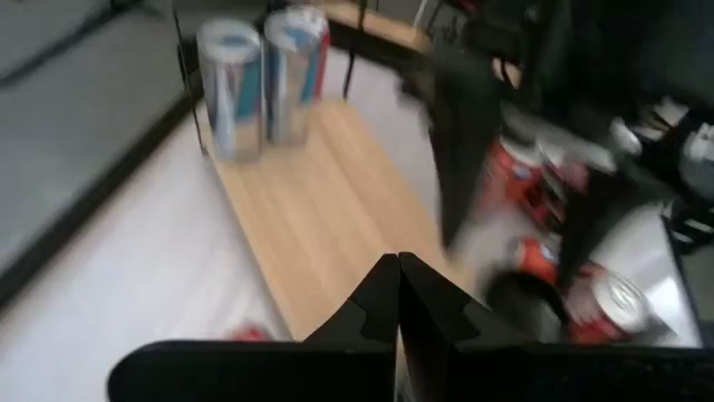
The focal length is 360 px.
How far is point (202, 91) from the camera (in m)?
0.509
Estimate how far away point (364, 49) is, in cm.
64.8
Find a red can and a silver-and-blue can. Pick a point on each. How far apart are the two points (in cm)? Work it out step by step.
Red can: pixel (608, 308), depth: about 30.1 cm
Silver-and-blue can: pixel (229, 39), depth: about 30.7 cm
Gap across the image: about 39.4 cm
Depth gap = 30.7 - 30.1 = 0.6 cm
Distance = sqrt(gap across the image^2 + depth gap^2) = sqrt(39.4^2 + 0.6^2) = 39.4 cm
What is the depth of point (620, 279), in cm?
32.5
